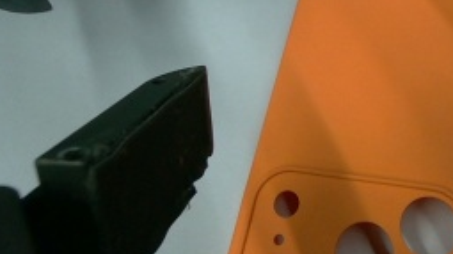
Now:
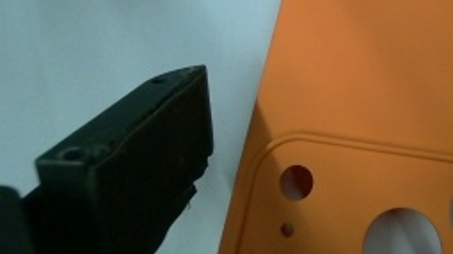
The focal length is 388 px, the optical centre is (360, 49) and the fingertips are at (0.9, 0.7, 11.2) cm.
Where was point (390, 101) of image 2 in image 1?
[358, 140]
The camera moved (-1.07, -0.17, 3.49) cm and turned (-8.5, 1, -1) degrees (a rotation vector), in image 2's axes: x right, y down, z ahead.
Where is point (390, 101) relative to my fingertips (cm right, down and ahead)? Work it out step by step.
In image 1: (358, 140)
Lens distortion: small
With the camera's turn undone = (358, 140) rotated by (8.5, -1, 1) degrees = (350, 81)
Disparity in x = 350 − 390 = -40 px
Pixels from centre = 350 − 360 = -10 px
Depth = (focal length × move right − pixels from centre × move ahead) / disparity = (388 × (-1.07) − (-10) × 3.49) / (-40) = (-415.16 − (-34.9)) / (-40) = -380.26 / (-40) = 9.5 cm
Right of the camera = (x − centre x) × depth / focal length = (390 − 360) × 9.5 / 388 = 0.7 cm
Down from the camera = (y − centre y) × depth / focal length = (101 − 49) × 9.5 / 388 = 1.3 cm
Offset = (right, down, depth) − fingertips = (0.7, 1.3, 9.5) − (0.9, 0.7, 11.2) = (-0.2, 0.6, -1.7) cm
Between the fingers? yes
